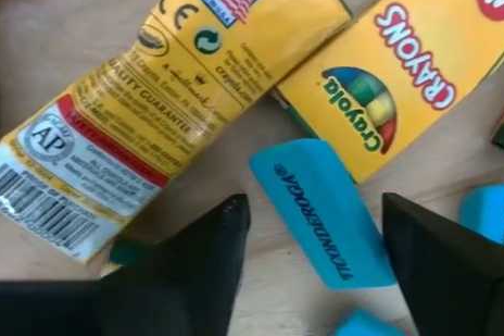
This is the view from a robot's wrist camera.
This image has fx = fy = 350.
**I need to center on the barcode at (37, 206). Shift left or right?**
Left.

